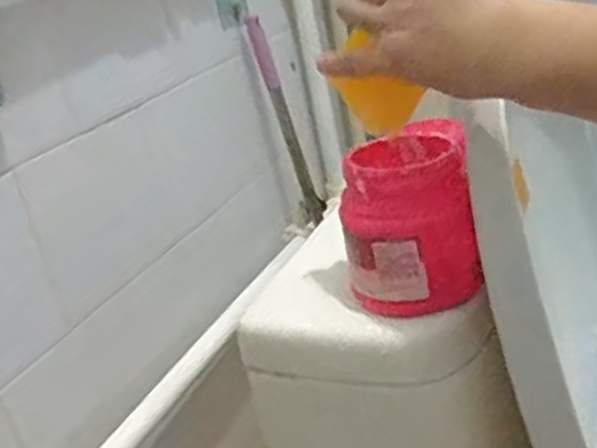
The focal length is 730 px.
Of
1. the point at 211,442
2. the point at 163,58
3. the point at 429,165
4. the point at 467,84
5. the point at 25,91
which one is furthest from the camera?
the point at 211,442

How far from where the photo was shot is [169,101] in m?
0.802

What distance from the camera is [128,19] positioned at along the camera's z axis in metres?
0.733

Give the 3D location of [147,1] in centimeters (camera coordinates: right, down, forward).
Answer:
(-14.4, -22.0, 75.4)

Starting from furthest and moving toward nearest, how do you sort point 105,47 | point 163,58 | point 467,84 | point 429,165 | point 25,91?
point 163,58, point 105,47, point 25,91, point 429,165, point 467,84

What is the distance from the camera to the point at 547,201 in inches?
28.93

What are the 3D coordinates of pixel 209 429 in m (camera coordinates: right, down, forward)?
(-0.094, 0.238, 0.940)

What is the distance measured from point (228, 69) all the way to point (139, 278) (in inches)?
10.35

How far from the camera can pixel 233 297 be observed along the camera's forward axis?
0.894 m

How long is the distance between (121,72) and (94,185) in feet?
0.355

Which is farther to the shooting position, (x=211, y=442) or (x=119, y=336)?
(x=211, y=442)

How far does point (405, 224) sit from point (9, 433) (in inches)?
14.26

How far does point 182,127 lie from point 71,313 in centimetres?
22.5

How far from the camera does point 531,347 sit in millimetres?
464

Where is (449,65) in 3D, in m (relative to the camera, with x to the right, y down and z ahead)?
(0.084, -0.089, 0.401)

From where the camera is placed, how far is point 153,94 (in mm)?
779

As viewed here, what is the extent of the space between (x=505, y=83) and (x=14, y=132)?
412 millimetres

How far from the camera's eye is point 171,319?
2.651 feet

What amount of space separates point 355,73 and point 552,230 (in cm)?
37.5

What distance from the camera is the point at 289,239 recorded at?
978mm

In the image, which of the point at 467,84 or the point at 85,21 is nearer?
the point at 467,84

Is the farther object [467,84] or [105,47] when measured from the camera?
[105,47]

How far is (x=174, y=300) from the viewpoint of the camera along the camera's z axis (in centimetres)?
81.5
